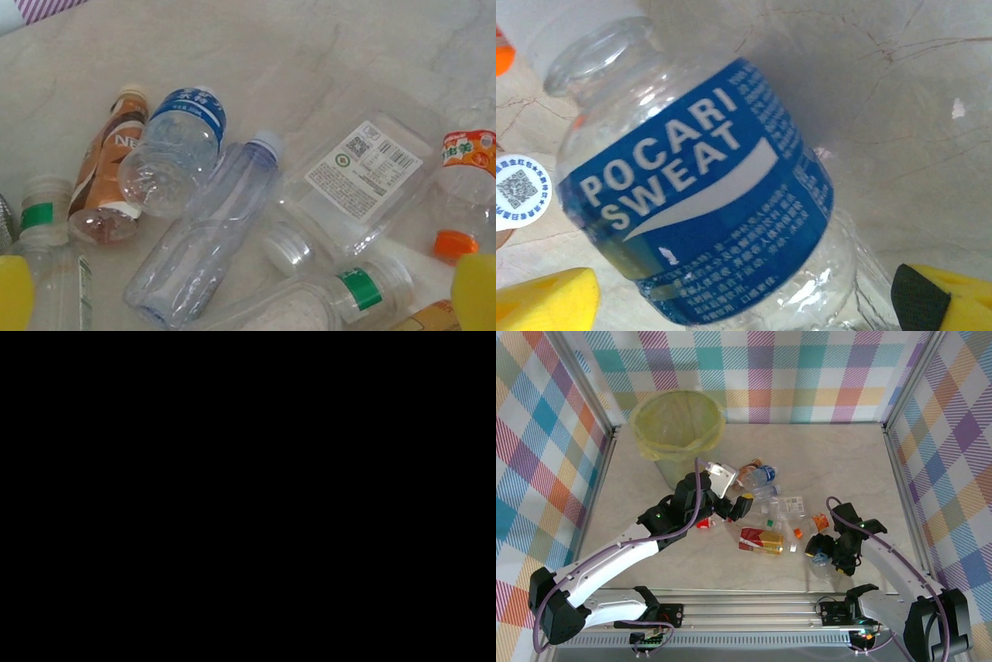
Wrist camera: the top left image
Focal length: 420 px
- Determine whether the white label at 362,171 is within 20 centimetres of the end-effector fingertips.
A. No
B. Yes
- A.
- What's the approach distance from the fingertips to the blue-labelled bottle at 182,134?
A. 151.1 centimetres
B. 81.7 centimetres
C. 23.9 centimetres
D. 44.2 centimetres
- C.
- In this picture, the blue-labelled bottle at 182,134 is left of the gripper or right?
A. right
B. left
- B.
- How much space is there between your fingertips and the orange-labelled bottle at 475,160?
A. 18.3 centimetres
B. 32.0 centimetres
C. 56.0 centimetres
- B.
